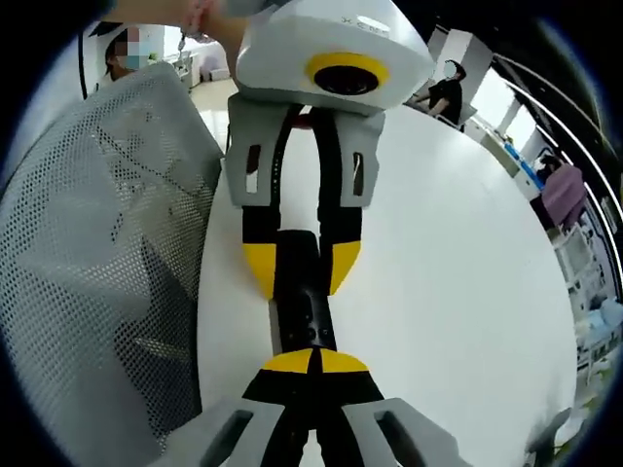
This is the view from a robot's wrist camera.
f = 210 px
How far from the camera would you say pixel column 265, row 128 is, in metres?

It's about 0.096 m away.

How far from the camera would you say pixel column 202, row 269 is, in metres?

It's about 0.154 m away.

How far from the camera would you say pixel column 185, row 315 is, in metres?

It's about 0.146 m away.

How far from the camera would you say the remote at column 304, row 317 is, in metres?

It's about 0.141 m away.

